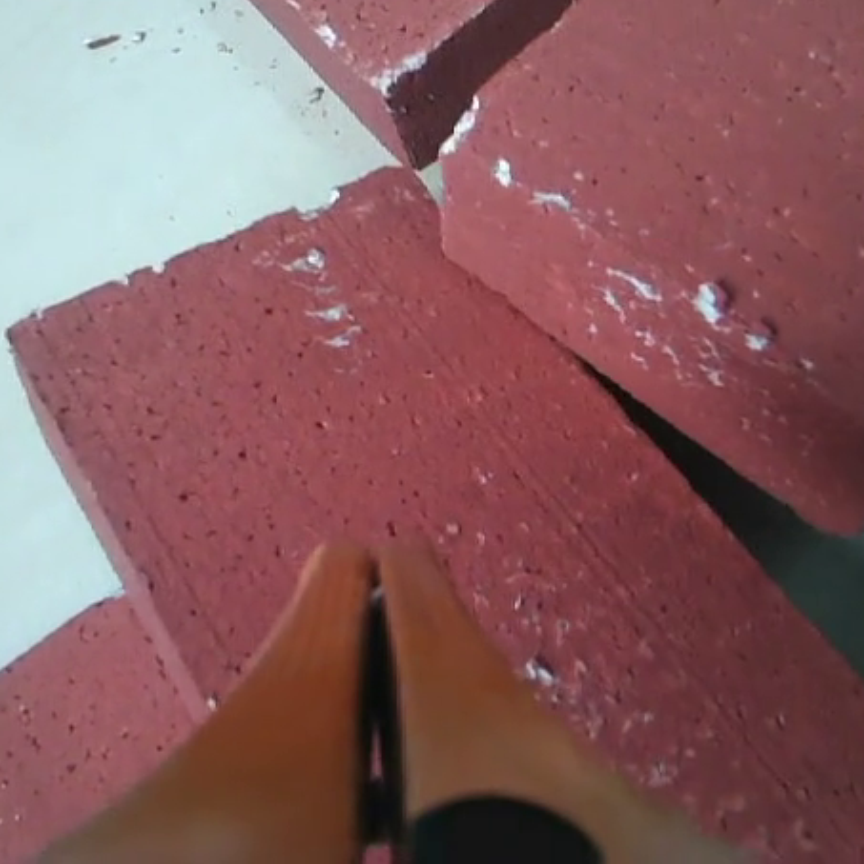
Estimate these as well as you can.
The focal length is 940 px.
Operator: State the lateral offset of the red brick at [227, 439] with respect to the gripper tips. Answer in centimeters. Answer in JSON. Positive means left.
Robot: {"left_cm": 3.1}
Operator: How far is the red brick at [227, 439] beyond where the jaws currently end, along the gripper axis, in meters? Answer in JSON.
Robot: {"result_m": 0.084}
